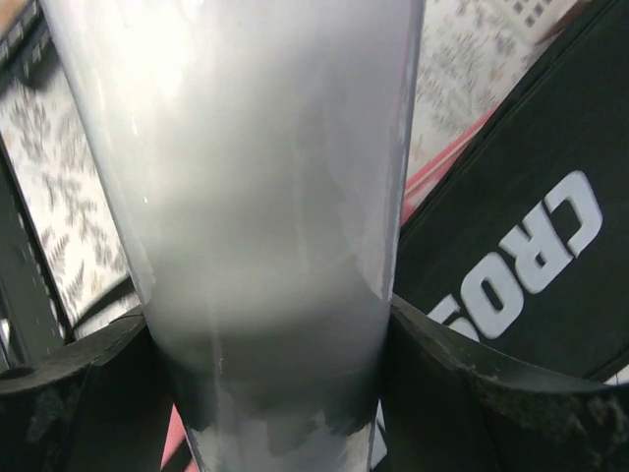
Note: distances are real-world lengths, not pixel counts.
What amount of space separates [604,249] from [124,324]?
13.83 inches

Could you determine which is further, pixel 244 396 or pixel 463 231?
pixel 463 231

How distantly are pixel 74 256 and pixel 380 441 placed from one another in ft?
1.024

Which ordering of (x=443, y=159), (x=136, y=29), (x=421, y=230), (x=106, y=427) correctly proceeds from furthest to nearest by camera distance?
(x=443, y=159), (x=421, y=230), (x=106, y=427), (x=136, y=29)

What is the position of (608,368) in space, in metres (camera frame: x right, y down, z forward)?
(0.216, 0.098, 0.329)

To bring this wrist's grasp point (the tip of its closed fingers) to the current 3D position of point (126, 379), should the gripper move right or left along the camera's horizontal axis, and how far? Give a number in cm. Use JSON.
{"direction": "left", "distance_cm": 2.6}

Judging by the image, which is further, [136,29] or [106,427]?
[106,427]

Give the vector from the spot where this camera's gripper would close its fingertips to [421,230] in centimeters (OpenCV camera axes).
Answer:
(9.1, -2.4, 17.1)

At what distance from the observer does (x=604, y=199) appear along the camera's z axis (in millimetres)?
334

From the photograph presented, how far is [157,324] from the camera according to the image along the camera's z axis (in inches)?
3.47

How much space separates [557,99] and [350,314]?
0.983 feet

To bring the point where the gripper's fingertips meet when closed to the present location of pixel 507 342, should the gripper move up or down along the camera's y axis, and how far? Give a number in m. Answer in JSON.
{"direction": "down", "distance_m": 0.060}

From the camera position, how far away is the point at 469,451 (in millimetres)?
71

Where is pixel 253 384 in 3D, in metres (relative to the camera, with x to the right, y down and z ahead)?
(-0.013, 0.032, 0.089)

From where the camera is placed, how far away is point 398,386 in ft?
0.365

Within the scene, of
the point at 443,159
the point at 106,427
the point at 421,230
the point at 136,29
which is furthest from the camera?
the point at 443,159

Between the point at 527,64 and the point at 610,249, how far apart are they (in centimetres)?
16.8

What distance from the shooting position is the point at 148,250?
75 mm

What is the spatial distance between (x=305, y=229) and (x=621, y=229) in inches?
13.72

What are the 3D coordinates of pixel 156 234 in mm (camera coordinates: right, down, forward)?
(-27, 0, 71)

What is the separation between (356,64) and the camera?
0.203 ft

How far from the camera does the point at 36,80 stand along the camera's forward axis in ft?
1.264

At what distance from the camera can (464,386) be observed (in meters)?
0.073

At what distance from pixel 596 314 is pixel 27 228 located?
19.39 inches

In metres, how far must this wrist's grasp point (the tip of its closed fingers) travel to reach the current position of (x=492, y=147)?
0.228

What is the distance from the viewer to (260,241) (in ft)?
0.231

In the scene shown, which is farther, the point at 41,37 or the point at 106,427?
the point at 41,37
